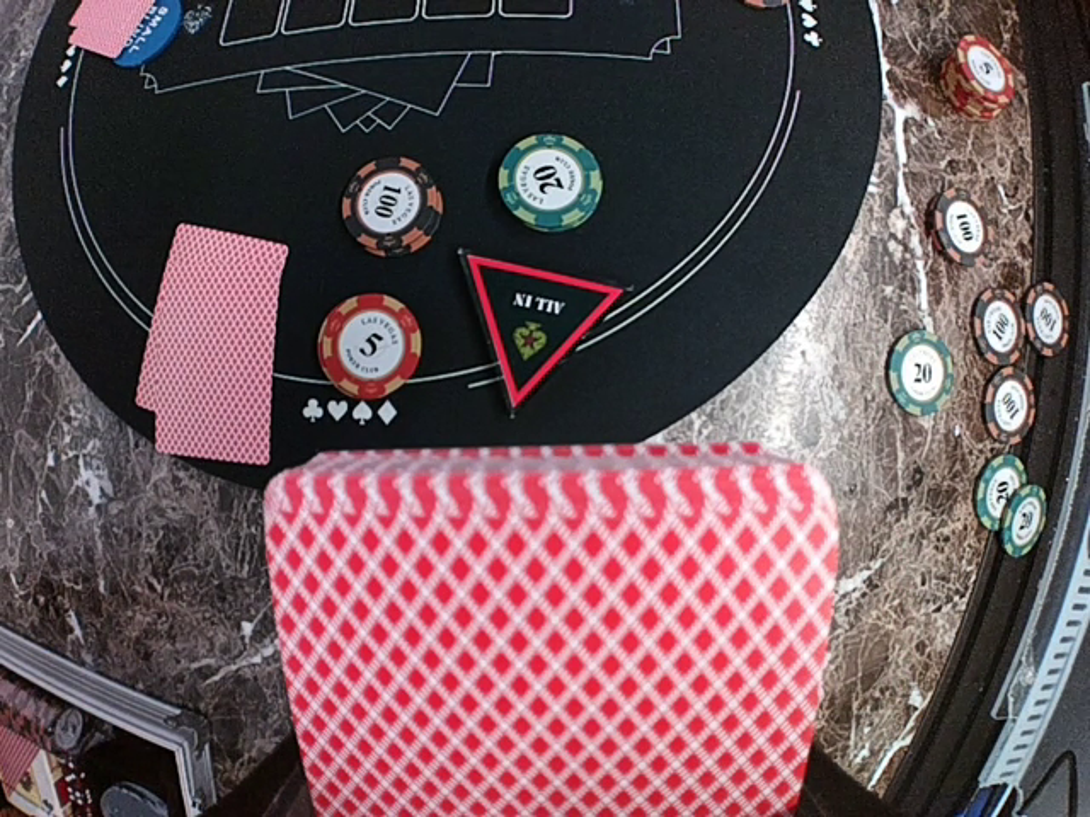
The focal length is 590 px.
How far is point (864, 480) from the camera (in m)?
0.234
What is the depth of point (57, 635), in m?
0.246
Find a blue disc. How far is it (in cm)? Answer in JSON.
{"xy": [160, 26], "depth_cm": 22.0}
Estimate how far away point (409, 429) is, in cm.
23.3
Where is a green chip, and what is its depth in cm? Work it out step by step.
Location: (550, 177)
Edge pixels: (499, 182), (602, 182)
Apparent size = 602 − 499 = 103 px
Physical size ≈ 4.0 cm
Depth = focal length × physical size ÷ apparent size = 590 × 4.0 ÷ 103 = 22.9 cm
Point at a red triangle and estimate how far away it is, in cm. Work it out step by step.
Location: (479, 268)
Edge pixels: (487, 332), (620, 288)
Apparent size = √((620 − 487)² + (332 − 288)²) = 140 px
Physical size ≈ 5.4 cm
Depth = focal length × physical size ÷ apparent size = 590 × 5.4 ÷ 140 = 22.8 cm
